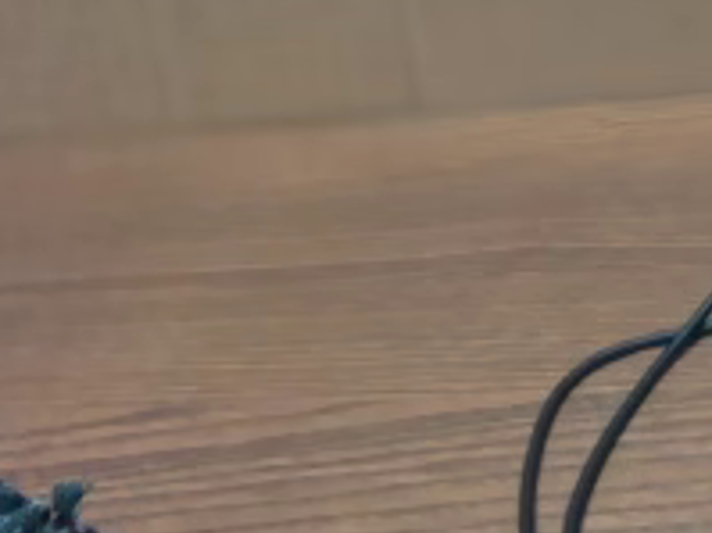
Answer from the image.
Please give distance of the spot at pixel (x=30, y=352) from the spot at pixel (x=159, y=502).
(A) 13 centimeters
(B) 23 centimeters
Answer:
(A)
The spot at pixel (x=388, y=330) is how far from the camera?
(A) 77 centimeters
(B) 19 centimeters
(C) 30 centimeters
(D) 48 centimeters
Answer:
(D)
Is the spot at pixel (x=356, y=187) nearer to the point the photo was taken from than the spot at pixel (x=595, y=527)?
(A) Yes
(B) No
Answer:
(B)
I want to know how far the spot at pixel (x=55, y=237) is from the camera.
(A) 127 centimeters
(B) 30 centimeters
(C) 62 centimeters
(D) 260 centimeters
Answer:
(C)
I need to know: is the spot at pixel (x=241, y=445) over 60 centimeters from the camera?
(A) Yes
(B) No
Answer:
(B)
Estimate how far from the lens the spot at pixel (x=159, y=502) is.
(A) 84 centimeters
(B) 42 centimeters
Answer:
(B)
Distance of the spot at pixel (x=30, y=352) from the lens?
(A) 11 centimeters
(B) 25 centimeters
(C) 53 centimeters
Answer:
(C)
